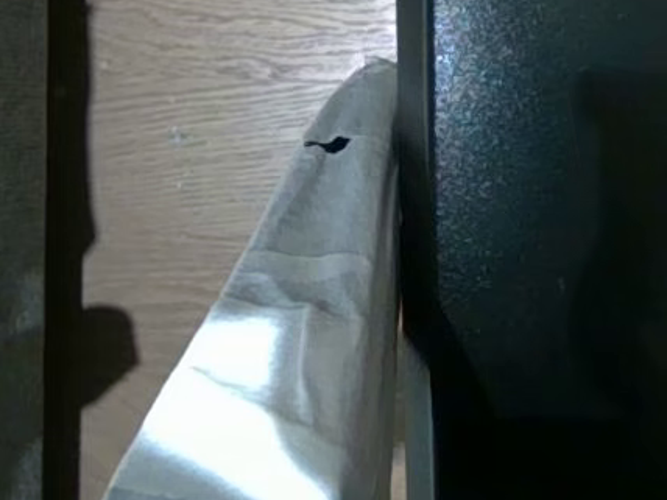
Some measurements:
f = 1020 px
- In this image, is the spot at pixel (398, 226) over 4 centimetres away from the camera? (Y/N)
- Y.
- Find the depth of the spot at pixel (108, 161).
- Roughly 88.9 centimetres from the viewpoint.
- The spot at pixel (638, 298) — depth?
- The spot at pixel (638, 298) sits about 8.6 centimetres away.
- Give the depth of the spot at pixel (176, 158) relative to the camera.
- 88.3 centimetres from the camera.
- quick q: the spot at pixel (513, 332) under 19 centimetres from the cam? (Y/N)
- Y.
